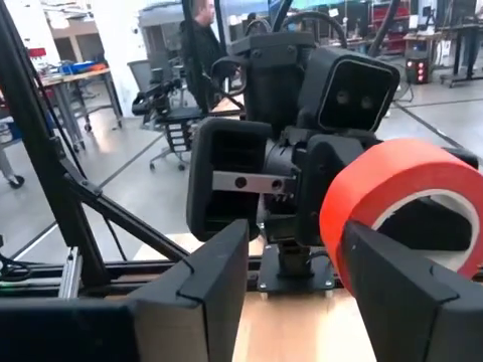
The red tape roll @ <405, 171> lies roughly 4 cm from the fingertips.
